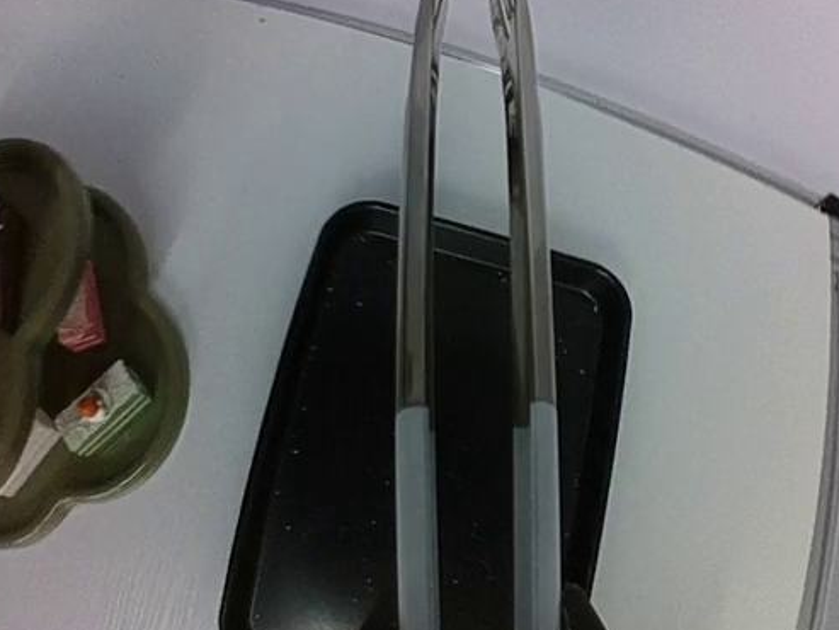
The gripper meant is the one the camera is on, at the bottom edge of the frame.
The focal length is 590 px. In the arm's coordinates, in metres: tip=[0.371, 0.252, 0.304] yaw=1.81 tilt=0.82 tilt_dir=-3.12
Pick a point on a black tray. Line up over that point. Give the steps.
Black tray: at (315, 552)
Where the gripper would land: (384, 540)
Offset right in the picture ≈ -0.047 m
Offset up in the picture ≈ -0.010 m
Picture right, in the arm's axes = (cos(yaw), sin(yaw)) = (cos(1.81), sin(1.81)) = (-0.237, 0.972)
Picture up, in the arm's axes = (-sin(yaw), cos(yaw)) = (-0.972, -0.237)
Move = offset right * picture right + offset up * picture up = -0.047 * (-0.237, 0.972) + (-0.010) * (-0.972, -0.237) = (0.021, -0.043) m
New position = tip + move = (0.371, 0.252) + (0.021, -0.043) = (0.392, 0.209) m
Distance to move = sqrt(0.021^2 + (-0.043)^2) = 0.048 m
Lined up already (within 0.02 m)? 0.048 >= 0.02, so no
